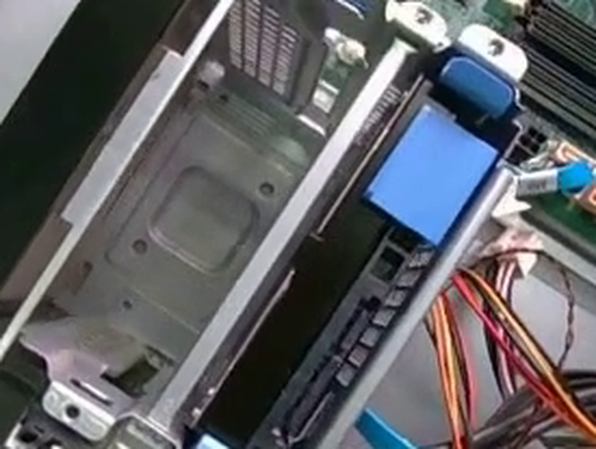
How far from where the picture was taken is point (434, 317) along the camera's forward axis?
29.7 cm

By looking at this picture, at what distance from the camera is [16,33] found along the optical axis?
361mm

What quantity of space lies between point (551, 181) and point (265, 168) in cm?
11.5

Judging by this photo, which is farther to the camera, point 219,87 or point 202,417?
point 219,87

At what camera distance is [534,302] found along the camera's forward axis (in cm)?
36.0

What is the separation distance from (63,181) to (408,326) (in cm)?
9.1

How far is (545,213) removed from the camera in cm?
35.7

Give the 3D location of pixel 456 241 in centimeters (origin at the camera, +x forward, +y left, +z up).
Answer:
(21.6, -3.9, -0.5)

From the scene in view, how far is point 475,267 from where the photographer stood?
35.3 centimetres

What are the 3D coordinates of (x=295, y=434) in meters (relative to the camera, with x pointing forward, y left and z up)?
(0.206, 0.001, -0.051)

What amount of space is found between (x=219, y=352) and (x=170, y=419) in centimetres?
2.0

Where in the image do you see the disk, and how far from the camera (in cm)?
(330, 341), 20.7 cm

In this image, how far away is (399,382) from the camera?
1.171 ft

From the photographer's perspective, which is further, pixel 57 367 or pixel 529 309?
pixel 529 309

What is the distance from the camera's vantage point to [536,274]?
36.0cm

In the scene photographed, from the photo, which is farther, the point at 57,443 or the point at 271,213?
the point at 271,213

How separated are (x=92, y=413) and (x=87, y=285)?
0.160 meters

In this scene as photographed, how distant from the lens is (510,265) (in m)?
0.342
